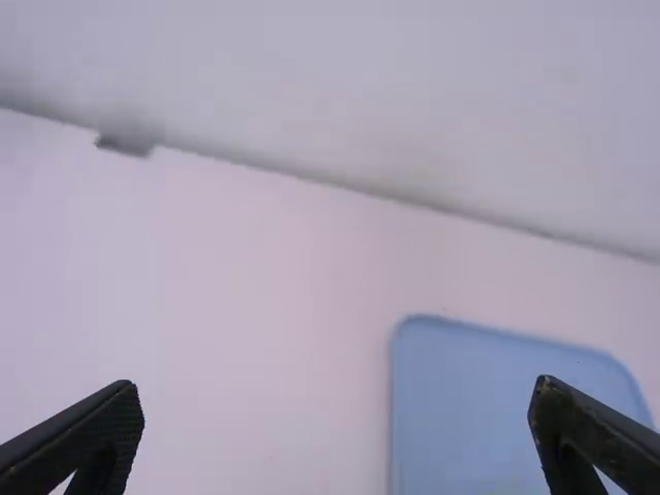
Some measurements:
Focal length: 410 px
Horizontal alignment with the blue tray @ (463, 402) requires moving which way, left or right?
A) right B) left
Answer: A
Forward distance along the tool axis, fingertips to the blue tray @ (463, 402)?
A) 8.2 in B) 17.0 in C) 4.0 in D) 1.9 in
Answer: A
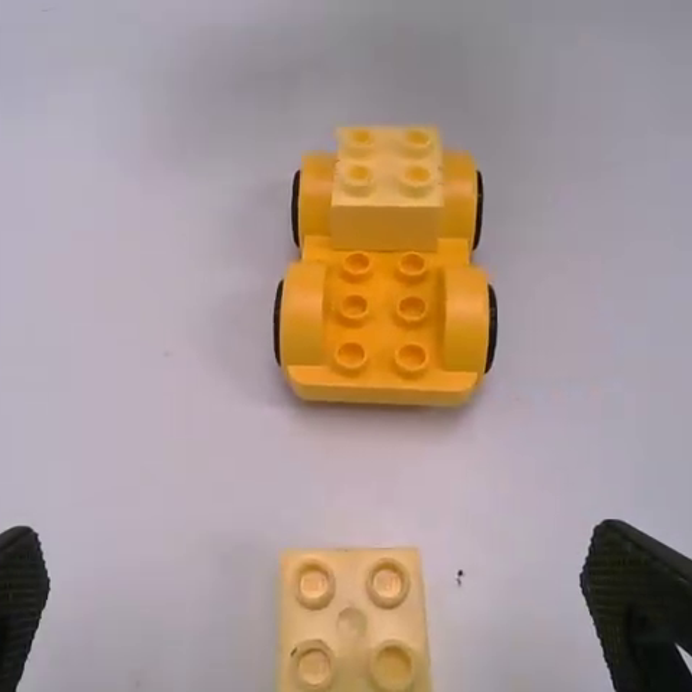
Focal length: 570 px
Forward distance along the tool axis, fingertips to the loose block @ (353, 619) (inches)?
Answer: 0.5 in
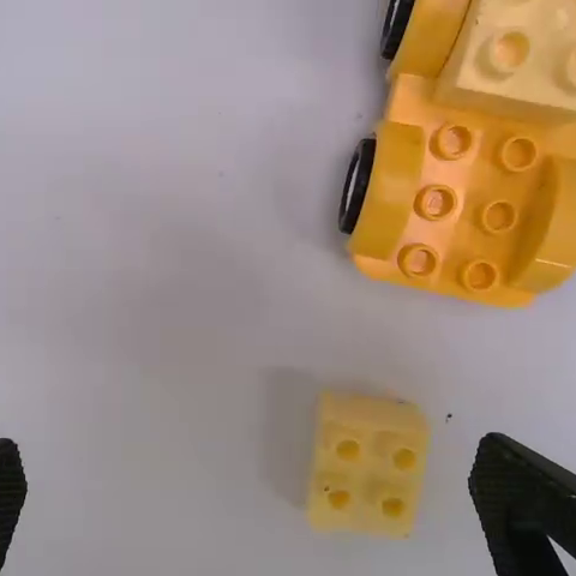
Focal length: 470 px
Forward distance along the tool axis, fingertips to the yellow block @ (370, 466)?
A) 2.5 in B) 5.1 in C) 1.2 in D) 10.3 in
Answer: C
